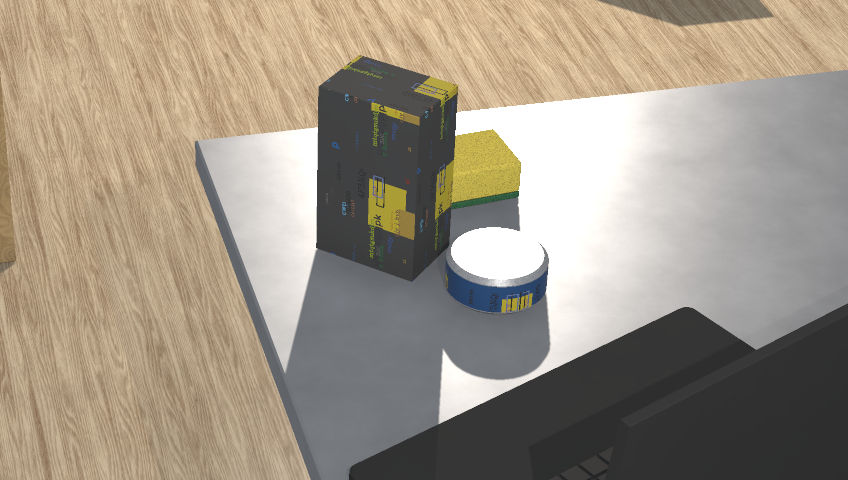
Input: please estimate depth for the can at x=496, y=270
Measure in feet. Format: JSON
Output: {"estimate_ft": 5.5}
Input: Assess if the surface at x=159, y=234 is at a larger distance from the camera than the box at x=385, y=166. Format: JSON
Output: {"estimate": true}
Input: Going by depth from the camera, is the surface at x=311, y=111 the nearer one relative to the surface at x=720, y=329? Format: JSON
Output: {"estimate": false}
Input: Is the surface at x=136, y=107 nearer to the camera than the surface at x=769, y=470, or the other way round? Format: JSON
Output: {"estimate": "surface at x=769, y=470"}
Input: Check if the surface at x=370, y=197 is closer to camera than the surface at x=301, y=466. Format: JSON
Output: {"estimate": true}
